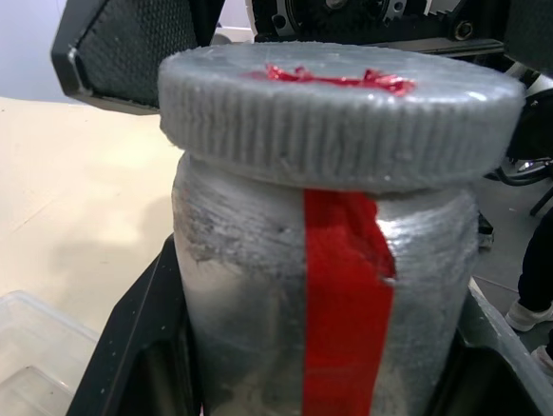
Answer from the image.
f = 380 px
Depth estimate for the spot at pixel <150, 53>, please. approximately 70 millimetres
So which is further, the spot at pixel <109, 10> or the spot at pixel <283, 26>? the spot at pixel <283, 26>
Camera distance of the spot at pixel <260, 29>? approximately 117 millimetres
So which is further, the spot at pixel <144, 294> or the spot at pixel <61, 251>? the spot at pixel <61, 251>
Say the depth of the spot at pixel <158, 29>. approximately 70 millimetres
